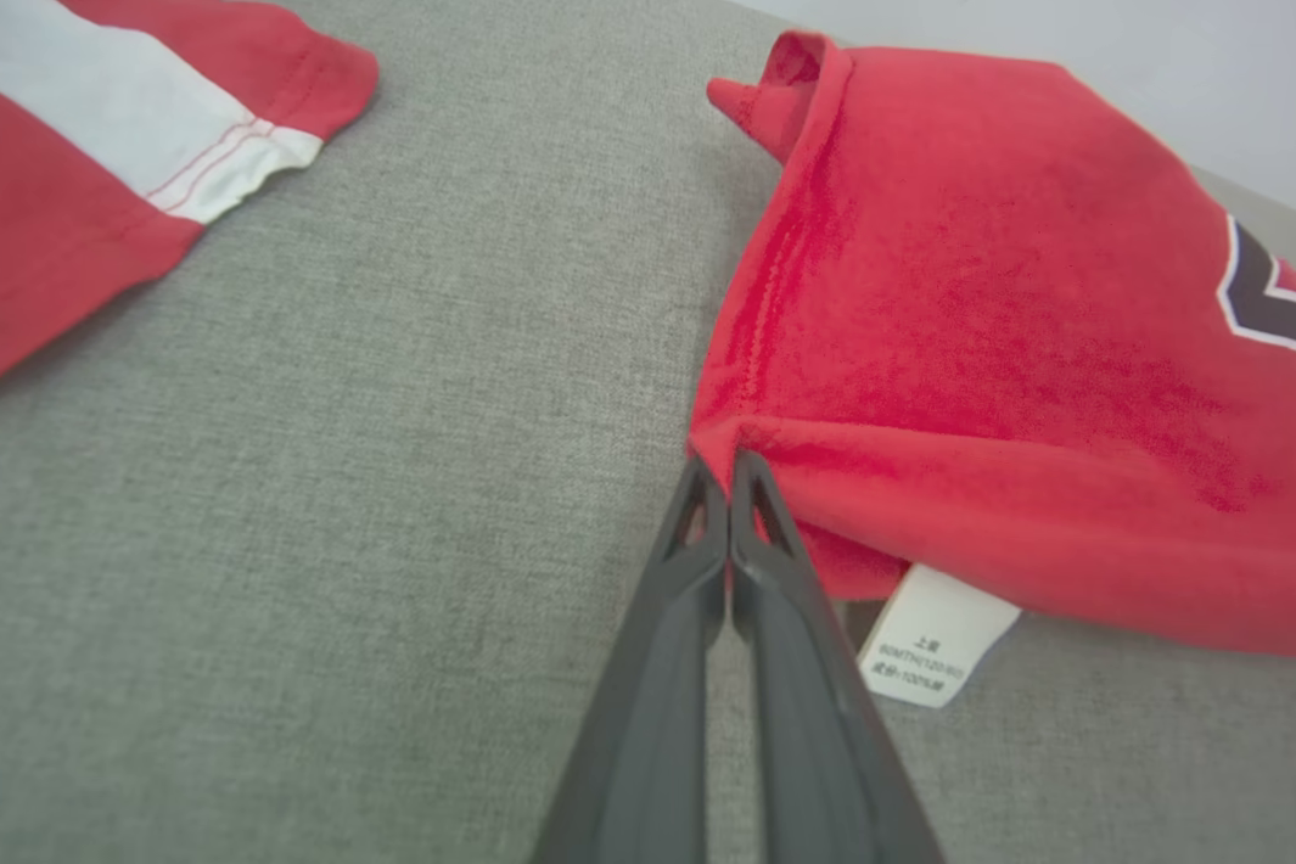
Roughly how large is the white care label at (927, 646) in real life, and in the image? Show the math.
Real span: about 3.1 cm
Endpoints: (892, 699), (970, 585)
Span in the image = sqrt((970 - 892)^2 + (699 - 585)^2) = 138 px
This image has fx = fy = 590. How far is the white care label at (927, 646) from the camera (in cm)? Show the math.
Depth = focal length * real span / span in the image = 590 * 3.1 / 138 = 13.3 cm
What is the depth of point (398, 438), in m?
0.127
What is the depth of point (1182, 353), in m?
0.166
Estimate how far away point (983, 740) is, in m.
0.134
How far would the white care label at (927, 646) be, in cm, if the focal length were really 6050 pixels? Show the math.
Depth = focal length * real span / span in the image = 6050 * 3.1 / 138 = 135.9 cm
